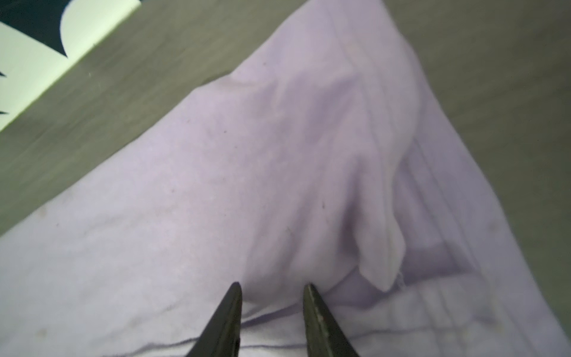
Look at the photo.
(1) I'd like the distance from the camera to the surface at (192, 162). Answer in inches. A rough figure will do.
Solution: About 5 inches.
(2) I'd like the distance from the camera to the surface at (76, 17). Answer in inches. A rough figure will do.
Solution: About 7 inches.
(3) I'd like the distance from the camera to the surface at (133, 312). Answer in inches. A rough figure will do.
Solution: About 5 inches.
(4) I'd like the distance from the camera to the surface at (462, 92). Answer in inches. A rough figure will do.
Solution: About 3 inches.
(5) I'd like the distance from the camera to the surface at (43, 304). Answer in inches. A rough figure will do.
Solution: About 7 inches.
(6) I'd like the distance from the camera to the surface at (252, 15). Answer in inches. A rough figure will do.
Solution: About 5 inches.
